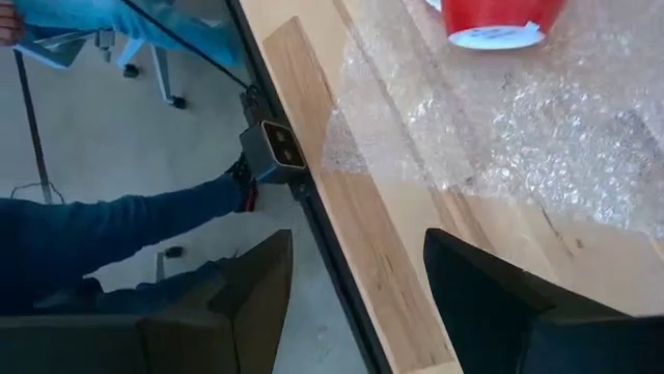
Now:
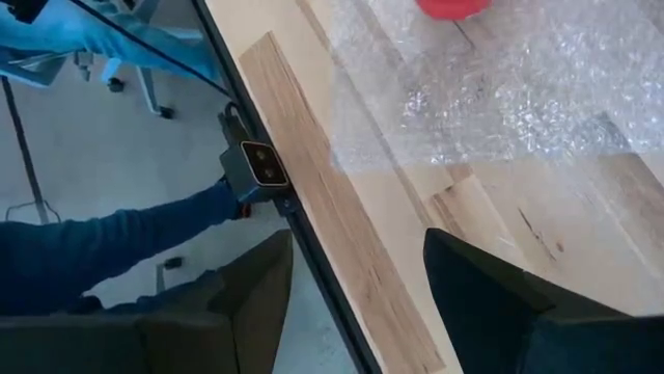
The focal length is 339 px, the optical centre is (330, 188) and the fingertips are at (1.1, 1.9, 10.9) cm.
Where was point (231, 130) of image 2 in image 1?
[252, 109]
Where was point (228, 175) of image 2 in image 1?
[246, 155]
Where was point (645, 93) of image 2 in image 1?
out of view
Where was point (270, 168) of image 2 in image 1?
[289, 150]
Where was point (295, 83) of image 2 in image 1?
[318, 68]
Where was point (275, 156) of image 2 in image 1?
[294, 139]
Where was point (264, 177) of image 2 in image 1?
[282, 157]
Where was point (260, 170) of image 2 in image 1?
[280, 151]
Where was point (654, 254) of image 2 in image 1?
out of view
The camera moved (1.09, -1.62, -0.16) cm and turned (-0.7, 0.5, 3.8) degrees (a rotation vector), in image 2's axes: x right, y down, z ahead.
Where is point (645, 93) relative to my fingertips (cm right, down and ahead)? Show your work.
Same point in image 1: out of view, so can't triangulate
Estimated depth ≈ 20.7 cm
Right of the camera ≈ 19.5 cm
Down from the camera ≈ -5.9 cm
Offset = (right, down, depth) − fingertips = (19.5, -5.9, 20.7) − (1.1, 1.9, 10.9) = (18.4, -7.8, 9.8) cm
Between the fingers? no
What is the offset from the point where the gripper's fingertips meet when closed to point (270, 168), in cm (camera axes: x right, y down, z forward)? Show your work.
Same point in image 1: (289, 150)
Lens distortion: small
Corrected for the turn = (289, 150) rotated by (0.7, -0.5, -3.8) degrees = (283, 149)
Parallax in y = 149 − 168 = -19 px
Pixels from centre = 149 − 188 = -39 px
Depth = (focal length × move down − pixels from centre × move ahead) / parallax = (339 × (-1.62) − (-39) × (-0.16)) / (-19) = (-549.18 − 6.24) / (-19) = -555.42 / (-19) = 29.2 cm
Right of the camera = (x − centre x) × depth / focal length = (270 − 330) × 29.2 / 339 = -5.2 cm
Down from the camera = (y − centre y) × depth / focal length = (168 − 188) × 29.2 / 339 = -1.7 cm
Offset = (right, down, depth) − fingertips = (-5.2, -1.7, 29.2) − (1.1, 1.9, 10.9) = (-6.3, -3.6, 18.3) cm
Between the fingers? no
